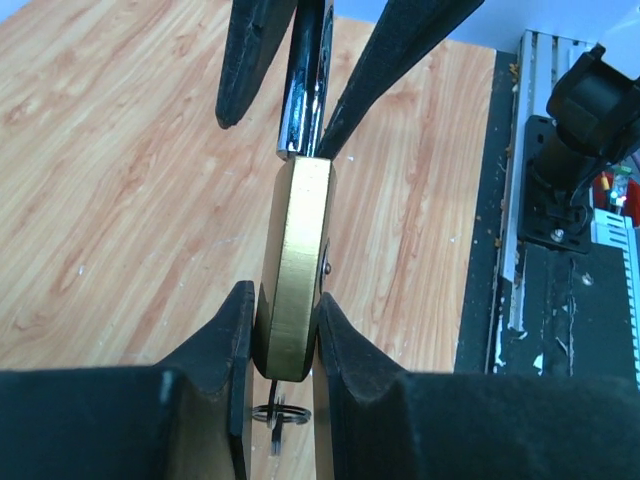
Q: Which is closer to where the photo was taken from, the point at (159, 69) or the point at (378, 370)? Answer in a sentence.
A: Out of the point at (159, 69) and the point at (378, 370), closest to the camera is the point at (378, 370).
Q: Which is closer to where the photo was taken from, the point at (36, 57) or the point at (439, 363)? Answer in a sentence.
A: Out of the point at (36, 57) and the point at (439, 363), closest to the camera is the point at (439, 363).
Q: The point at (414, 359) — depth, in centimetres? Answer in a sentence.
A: From the look of it, the point at (414, 359) is 37.6 cm from the camera.
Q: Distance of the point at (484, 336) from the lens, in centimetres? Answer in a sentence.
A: The picture puts the point at (484, 336) at a depth of 39.8 cm.
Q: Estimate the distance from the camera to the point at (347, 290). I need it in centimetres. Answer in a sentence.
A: The camera is separated from the point at (347, 290) by 40.8 cm.
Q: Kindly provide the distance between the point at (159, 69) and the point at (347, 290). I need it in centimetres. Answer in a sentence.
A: Measured point to point, the point at (159, 69) and the point at (347, 290) are 40.2 cm apart.
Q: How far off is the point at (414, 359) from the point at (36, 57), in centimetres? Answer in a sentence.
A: The distance from the point at (36, 57) to the point at (414, 359) is 61.8 cm.
